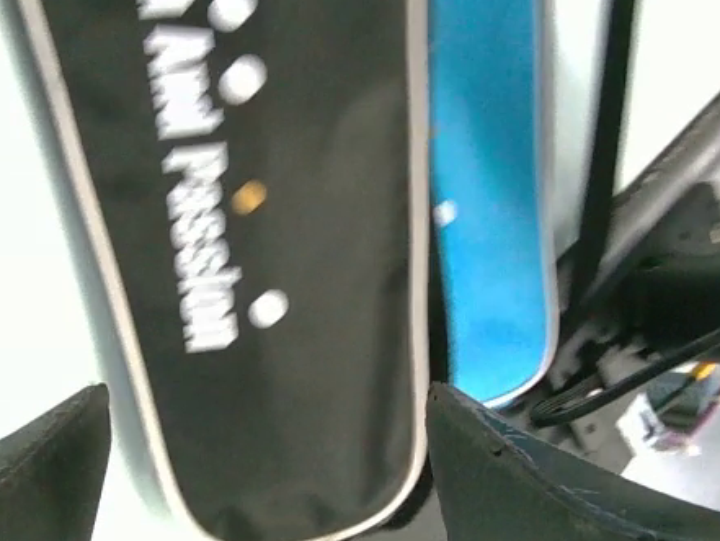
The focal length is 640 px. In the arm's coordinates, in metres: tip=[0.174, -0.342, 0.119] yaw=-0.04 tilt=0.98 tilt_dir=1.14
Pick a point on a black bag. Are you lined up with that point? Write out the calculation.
Black bag: pixel (235, 72)
Spot straight below the gripper: (150, 376)
Offset right in the image ≈ 0.025 m
Offset up in the image ≈ 0.105 m
Image right, in the arm's axes = (cos(yaw), sin(yaw)) = (cos(-0.04), sin(-0.04)) = (0.999, -0.040)
Image up, in the arm's axes = (-sin(yaw), cos(yaw)) = (0.040, 0.999)
Move = offset right × image right + offset up × image up = 0.025 × (0.999, -0.040) + 0.105 × (0.040, 0.999) = (0.029, 0.104) m
Goal = tip + move = (0.174, -0.342) + (0.029, 0.104) = (0.203, -0.238) m
Length of the move = √(0.029² + 0.104²) = 0.108 m
Lined up (within 0.02 m)? 0.108 ≥ 0.02, so no
